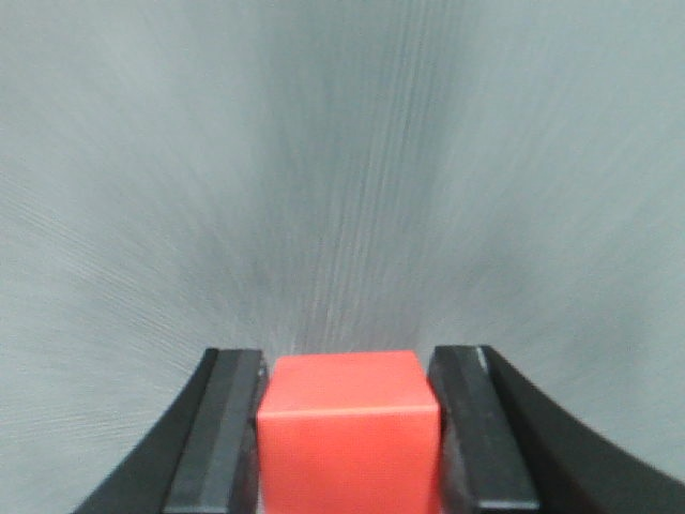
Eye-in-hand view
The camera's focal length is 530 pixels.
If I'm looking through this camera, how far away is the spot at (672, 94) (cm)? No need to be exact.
16 cm
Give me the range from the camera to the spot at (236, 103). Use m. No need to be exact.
0.16 m
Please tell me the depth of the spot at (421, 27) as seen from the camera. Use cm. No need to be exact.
16 cm
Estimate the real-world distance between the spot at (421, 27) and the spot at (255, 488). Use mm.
132 mm
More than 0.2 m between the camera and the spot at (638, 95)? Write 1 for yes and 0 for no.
0
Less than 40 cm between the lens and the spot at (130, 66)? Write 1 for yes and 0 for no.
1
